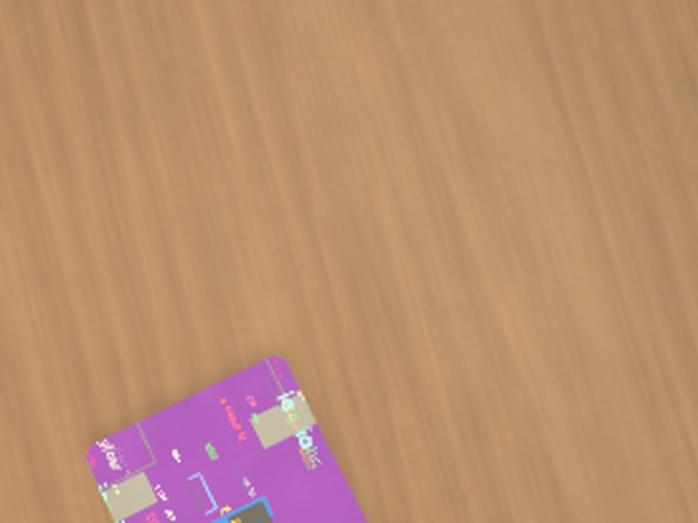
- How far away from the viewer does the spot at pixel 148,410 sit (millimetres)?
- about 255 millimetres
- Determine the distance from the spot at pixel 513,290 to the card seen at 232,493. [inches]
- about 3.3 inches
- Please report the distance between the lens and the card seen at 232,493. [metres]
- about 0.254 metres
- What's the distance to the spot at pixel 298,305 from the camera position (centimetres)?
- about 26.3 centimetres
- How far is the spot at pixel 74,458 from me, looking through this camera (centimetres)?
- about 25.1 centimetres
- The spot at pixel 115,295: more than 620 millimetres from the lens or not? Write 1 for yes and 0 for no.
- 0
